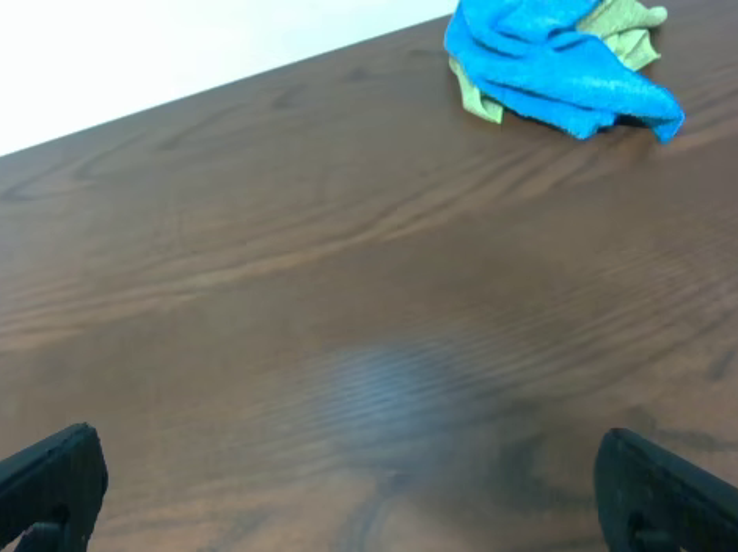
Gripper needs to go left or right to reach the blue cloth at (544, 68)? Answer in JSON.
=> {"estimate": "right"}
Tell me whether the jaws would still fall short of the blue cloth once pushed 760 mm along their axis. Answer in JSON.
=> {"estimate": false}
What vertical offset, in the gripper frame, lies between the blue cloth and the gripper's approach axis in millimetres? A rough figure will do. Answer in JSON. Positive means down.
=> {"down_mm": -57}
